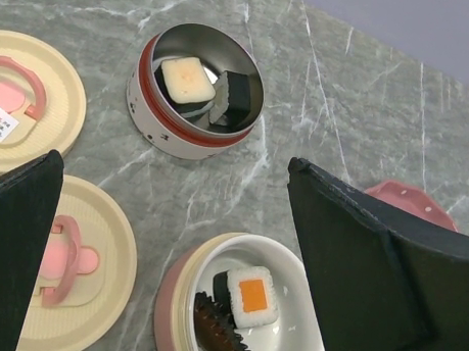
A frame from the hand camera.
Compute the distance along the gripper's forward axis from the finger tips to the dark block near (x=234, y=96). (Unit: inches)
About 6.1 inches along the axis.
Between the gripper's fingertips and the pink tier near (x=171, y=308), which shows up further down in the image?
In the image, the pink tier near (x=171, y=308) appears further down.
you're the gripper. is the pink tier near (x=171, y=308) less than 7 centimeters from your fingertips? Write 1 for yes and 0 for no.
0
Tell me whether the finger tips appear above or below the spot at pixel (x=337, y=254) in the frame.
The finger tips appear above the spot at pixel (x=337, y=254) in the frame.
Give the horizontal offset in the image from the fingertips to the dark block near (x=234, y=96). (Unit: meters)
Approximately 0.043 meters to the right.
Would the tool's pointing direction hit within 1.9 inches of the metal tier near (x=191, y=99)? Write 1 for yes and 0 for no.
0
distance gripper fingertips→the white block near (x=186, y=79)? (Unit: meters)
The gap is 0.179 meters.
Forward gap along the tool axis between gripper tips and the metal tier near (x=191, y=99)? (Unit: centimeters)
13.1 centimeters.
